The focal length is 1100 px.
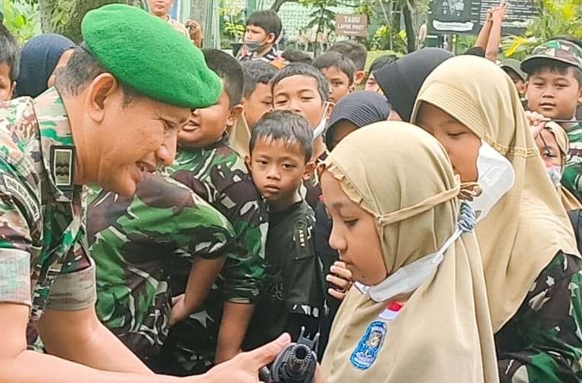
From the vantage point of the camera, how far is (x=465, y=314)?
8.62 ft

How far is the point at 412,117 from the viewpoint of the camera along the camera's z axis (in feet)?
11.0

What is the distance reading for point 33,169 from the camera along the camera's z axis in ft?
6.88

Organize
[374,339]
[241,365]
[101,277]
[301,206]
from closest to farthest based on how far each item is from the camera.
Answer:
1. [241,365]
2. [374,339]
3. [101,277]
4. [301,206]

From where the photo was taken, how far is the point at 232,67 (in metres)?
4.35

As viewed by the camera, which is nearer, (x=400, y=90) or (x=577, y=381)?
(x=577, y=381)

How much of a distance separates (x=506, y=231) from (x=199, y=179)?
3.86 feet

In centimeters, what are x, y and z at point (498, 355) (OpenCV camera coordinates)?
(56, 44, 294)

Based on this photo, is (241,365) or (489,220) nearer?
(241,365)

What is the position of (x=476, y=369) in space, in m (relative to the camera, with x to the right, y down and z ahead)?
(0.43, 0.41, 2.55)

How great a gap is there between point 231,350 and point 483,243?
112 cm

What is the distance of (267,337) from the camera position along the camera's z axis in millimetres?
4021

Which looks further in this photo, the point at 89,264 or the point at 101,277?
the point at 101,277

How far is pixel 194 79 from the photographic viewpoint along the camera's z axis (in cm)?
214

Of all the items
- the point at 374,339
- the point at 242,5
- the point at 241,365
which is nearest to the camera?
the point at 241,365

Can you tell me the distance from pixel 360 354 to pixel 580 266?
71 centimetres

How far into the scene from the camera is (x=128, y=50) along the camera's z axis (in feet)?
6.87

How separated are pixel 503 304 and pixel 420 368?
19.2 inches

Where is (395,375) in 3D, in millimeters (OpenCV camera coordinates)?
(243, 430, 2557)

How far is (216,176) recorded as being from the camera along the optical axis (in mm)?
3767

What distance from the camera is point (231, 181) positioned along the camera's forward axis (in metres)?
3.76

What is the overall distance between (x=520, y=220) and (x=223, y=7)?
3713 cm

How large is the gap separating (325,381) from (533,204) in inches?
38.2
